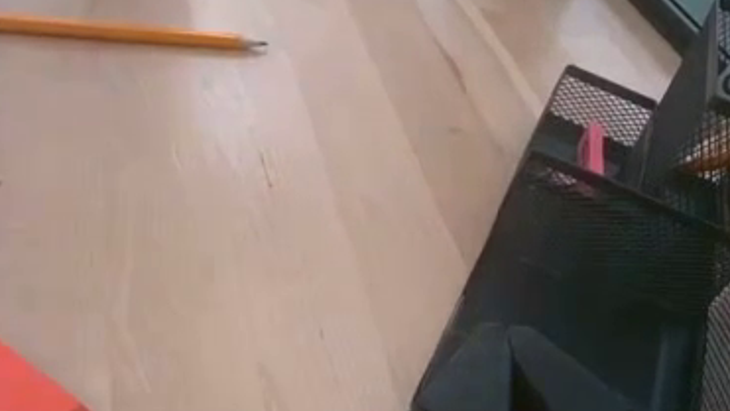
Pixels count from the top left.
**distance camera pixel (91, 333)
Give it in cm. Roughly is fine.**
Approximately 23 cm.

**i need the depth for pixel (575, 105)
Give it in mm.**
I'd estimate 341 mm.

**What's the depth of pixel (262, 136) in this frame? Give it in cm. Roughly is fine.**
Somewhere near 32 cm.

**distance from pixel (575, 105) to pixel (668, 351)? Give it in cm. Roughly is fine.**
I get 15 cm.

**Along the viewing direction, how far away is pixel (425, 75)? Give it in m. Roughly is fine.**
Depth: 0.38 m.

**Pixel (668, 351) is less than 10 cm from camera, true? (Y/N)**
N.

